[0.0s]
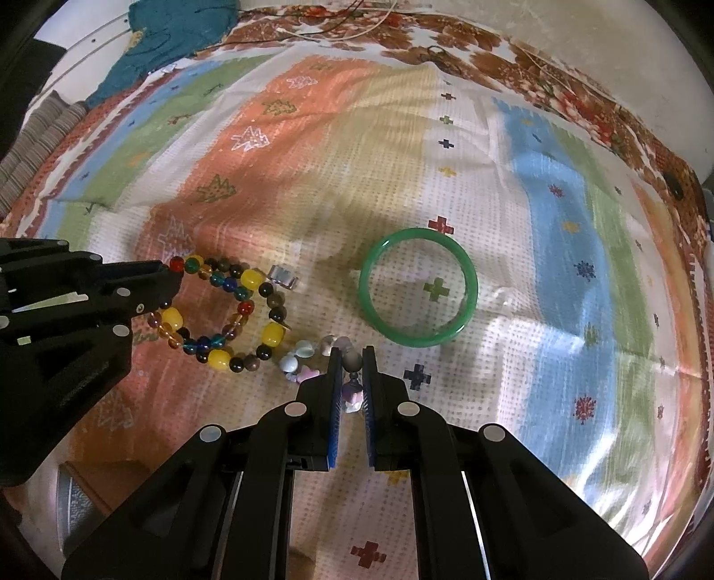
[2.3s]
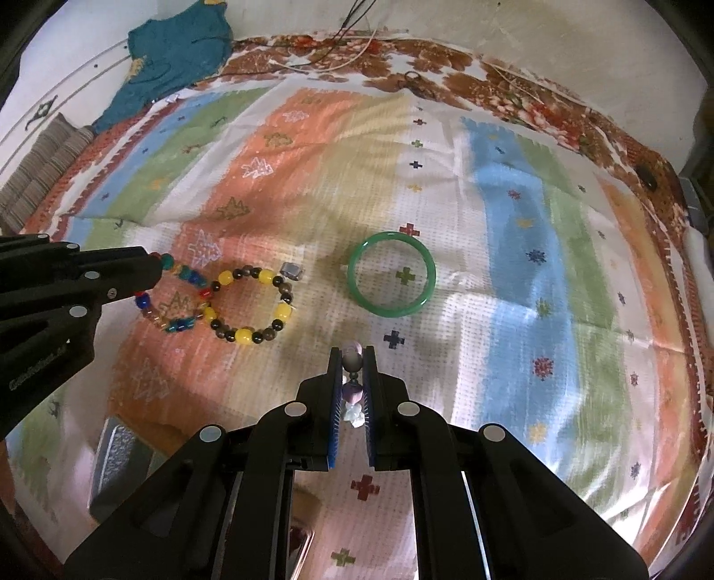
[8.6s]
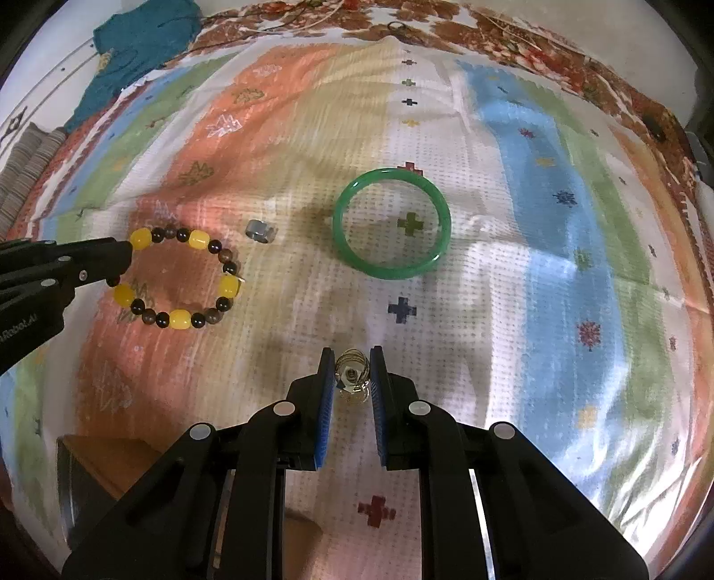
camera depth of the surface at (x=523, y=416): 5.0in
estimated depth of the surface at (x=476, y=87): 10.3in
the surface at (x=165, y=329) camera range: 5.9in
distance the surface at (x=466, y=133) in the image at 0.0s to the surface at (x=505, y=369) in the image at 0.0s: 9.9in
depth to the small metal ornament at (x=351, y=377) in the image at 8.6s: 4.7in
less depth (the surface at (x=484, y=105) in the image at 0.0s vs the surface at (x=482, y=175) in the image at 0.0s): the surface at (x=482, y=175) in the image at 0.0s
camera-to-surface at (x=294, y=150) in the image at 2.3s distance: 12.5in
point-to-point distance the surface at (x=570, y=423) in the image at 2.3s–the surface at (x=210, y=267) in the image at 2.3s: 14.6in
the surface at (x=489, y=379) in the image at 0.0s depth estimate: 5.8in
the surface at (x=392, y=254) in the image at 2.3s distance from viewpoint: 9.2in
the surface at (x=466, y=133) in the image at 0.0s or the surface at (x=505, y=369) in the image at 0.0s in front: the surface at (x=505, y=369) in the image at 0.0s
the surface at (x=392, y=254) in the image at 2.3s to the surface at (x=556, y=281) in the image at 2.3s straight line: 7.2in
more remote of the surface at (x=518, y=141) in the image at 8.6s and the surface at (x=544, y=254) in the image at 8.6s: the surface at (x=518, y=141) in the image at 8.6s
